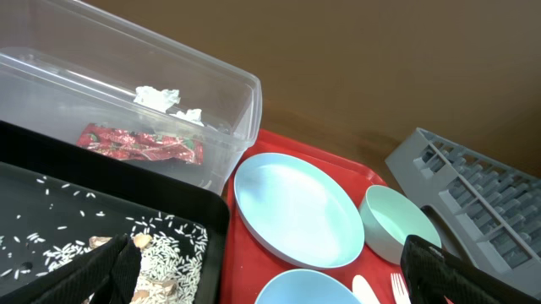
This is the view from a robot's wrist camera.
Report the depth value at the spot at (204, 67).
(a) 82 cm
(b) 38 cm
b
What's the camera's distance to the spot at (238, 61)?
(a) 30 cm
(b) 56 cm
(c) 16 cm
b
Which object has the greater depth, the spot at (374, 99) or the spot at (197, 245)?
(a) the spot at (374, 99)
(b) the spot at (197, 245)
a
Which of the spot at (336, 202) and the spot at (464, 150) is at the greater distance from the camera?
(a) the spot at (336, 202)
(b) the spot at (464, 150)
b
How far away does the spot at (385, 73) sit from the point where this was shot?
(a) 29 cm
(b) 59 cm
b
